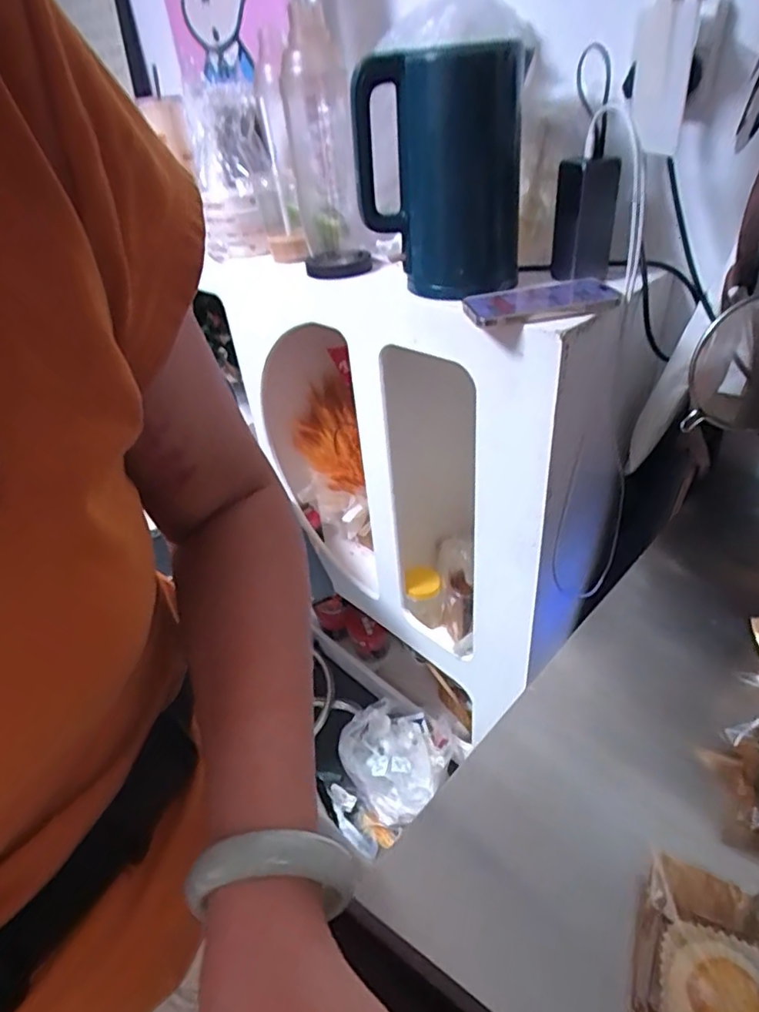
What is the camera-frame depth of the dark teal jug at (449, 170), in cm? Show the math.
Opposite edges: (438, 46), (438, 300)
Real size across the view ≈ 29.9 cm
Size in the image = 300 - 46 = 254 px
Focal length ≈ 570 px
Distance = focal length × real size / size in the image = 570 × 29.9 / 254 = 67.1 cm
